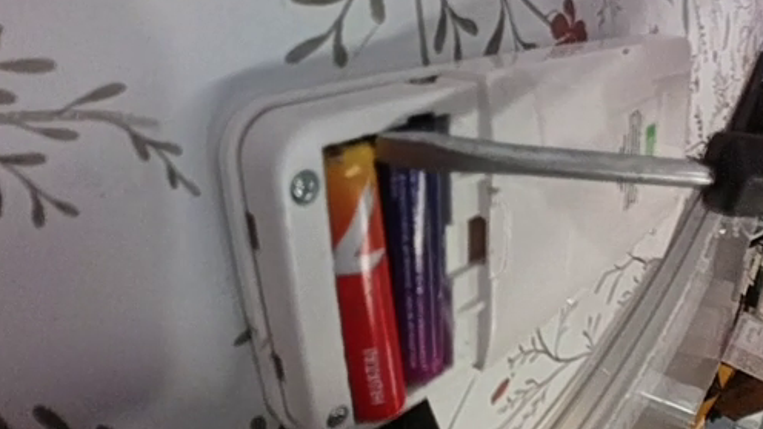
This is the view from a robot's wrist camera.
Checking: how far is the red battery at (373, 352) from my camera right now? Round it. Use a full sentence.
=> The red battery at (373, 352) sits 3 inches from the camera.
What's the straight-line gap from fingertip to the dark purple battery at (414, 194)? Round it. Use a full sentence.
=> The Euclidean distance from the gripper fingertips to the dark purple battery at (414, 194) is 2 inches.
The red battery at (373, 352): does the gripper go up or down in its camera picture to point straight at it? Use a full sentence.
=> Judging by the wrist camera, the tool tip reaches alignment with the red battery at (373, 352) by moving up.
